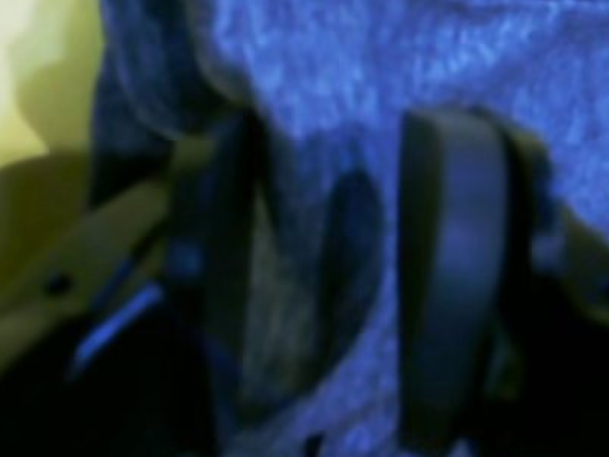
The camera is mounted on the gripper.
> Depth ordering question: the spot at (469, 138) in front of the spot at (68, 74) relative to the camera? (yes/no)
Yes
> Tell me the distance from the viewpoint to the spot at (178, 95).
About 5.2 inches
> Does the spot at (24, 65) fall at a range of less than 10 inches from the camera? (yes/no)
Yes
> Work out how far the spot at (535, 258) is from the camera's viewpoint.
About 3.4 inches
> Report the depth value at the spot at (56, 306).
About 3.3 inches
